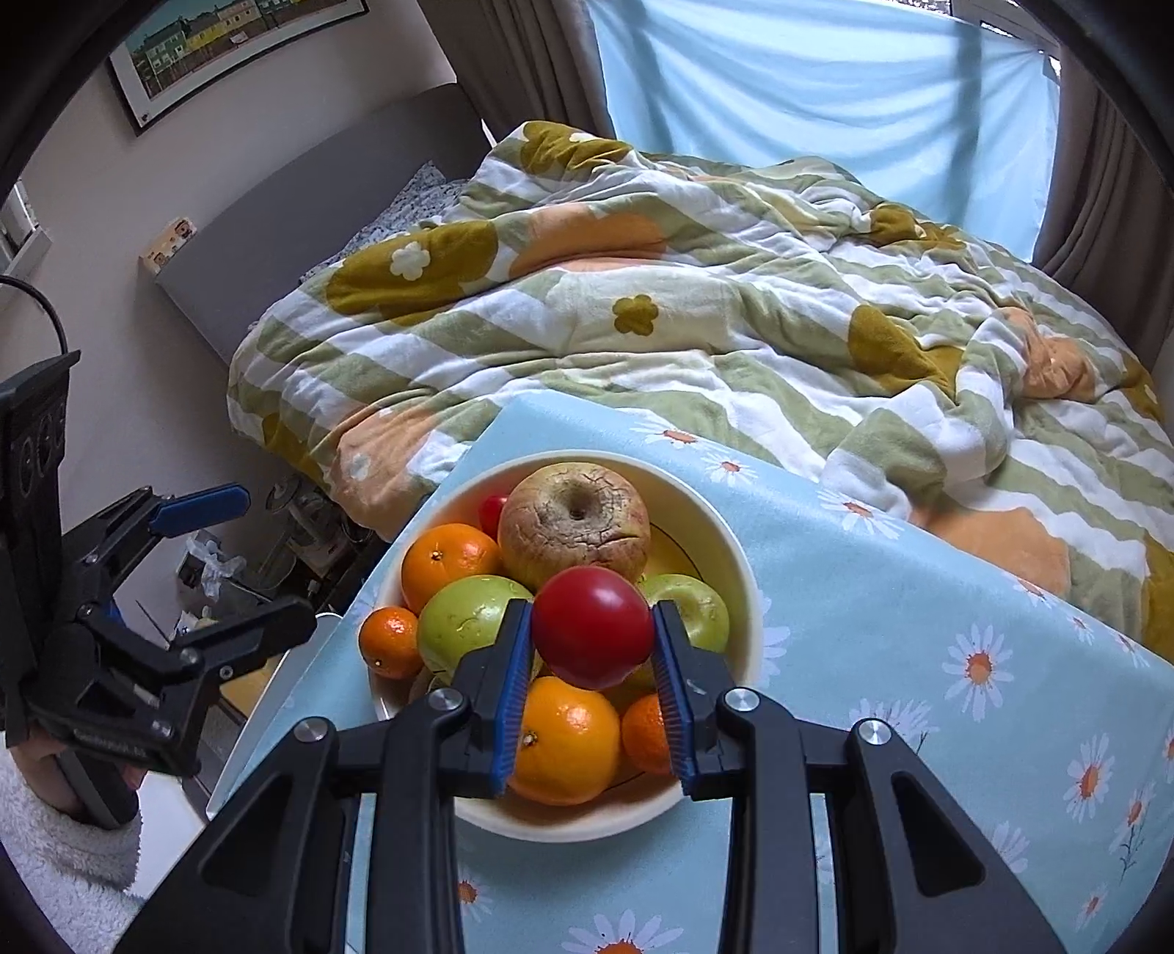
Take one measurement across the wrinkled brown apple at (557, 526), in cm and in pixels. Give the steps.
True size ≈ 6.7 cm
Edges: (498, 532), (648, 517)
Apparent size = √((648 - 498)² + (532 - 517)²) = 151 px
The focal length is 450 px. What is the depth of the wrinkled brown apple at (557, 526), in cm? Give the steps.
Distance from the camera = focal length · true size / apparent size = 450 · 6.7 / 151 = 20.0 cm
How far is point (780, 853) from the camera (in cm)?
4.2
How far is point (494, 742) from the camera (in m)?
0.071
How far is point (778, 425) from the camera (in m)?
0.446
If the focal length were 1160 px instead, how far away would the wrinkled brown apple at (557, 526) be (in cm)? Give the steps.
Distance from the camera = focal length · true size / apparent size = 1160 · 6.7 / 151 = 51.5 cm
